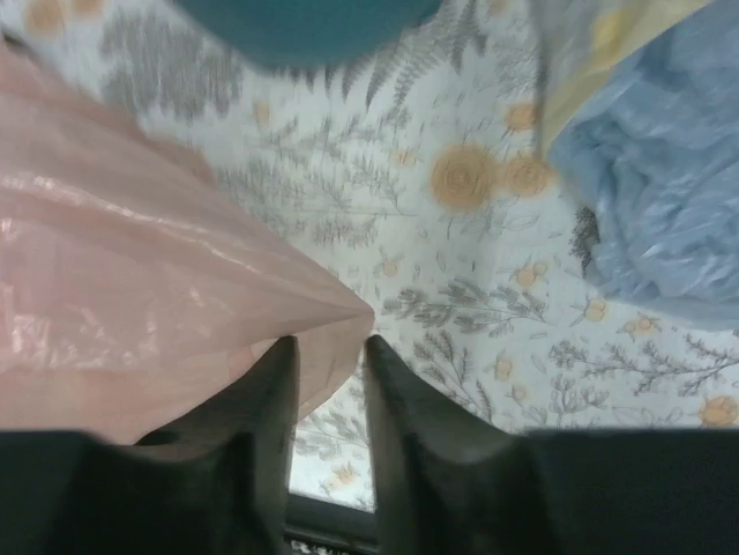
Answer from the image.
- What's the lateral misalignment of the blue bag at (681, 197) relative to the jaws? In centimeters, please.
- About 16.0 cm right.
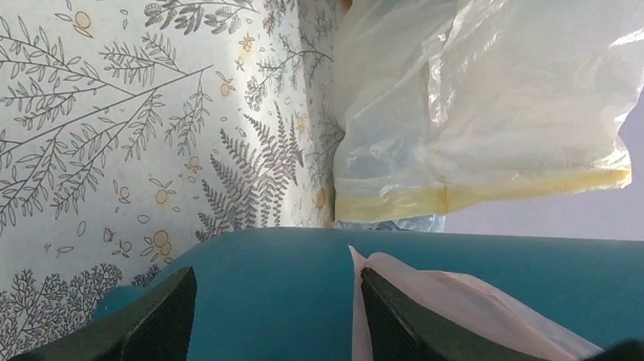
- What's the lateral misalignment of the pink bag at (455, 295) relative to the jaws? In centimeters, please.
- About 5.3 cm right.
